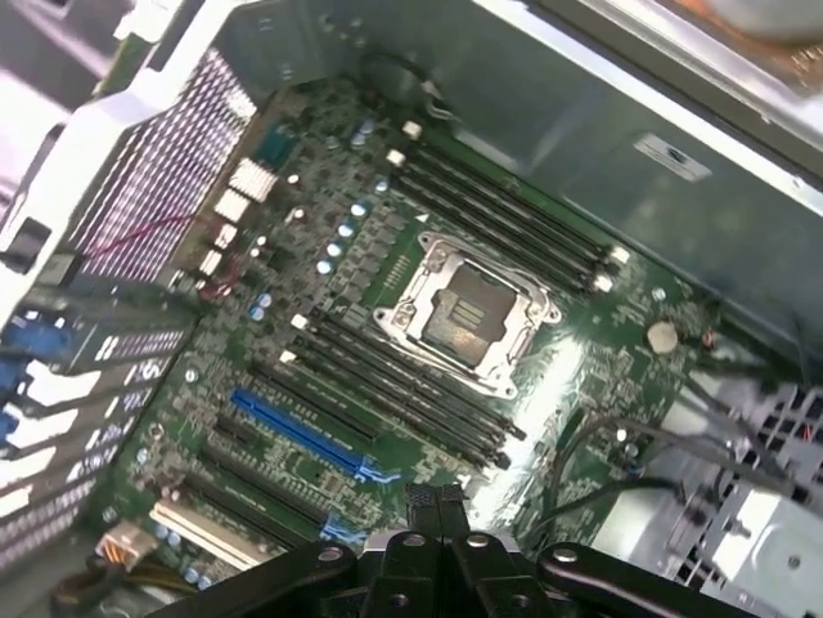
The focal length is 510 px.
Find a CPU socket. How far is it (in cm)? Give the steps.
Position in the image: (470, 312)
Endpoints: (409, 283), (528, 345)
Apparent size = sqrt((528 - 409)^2 + (345 - 283)^2) = 134 px
Physical size: about 8.4 cm
Distance from the camera = focal length * physical size / apparent size = 510 * 8.4 / 134 = 32.0 cm
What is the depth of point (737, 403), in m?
0.343
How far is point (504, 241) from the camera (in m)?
0.323
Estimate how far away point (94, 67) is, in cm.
31.6
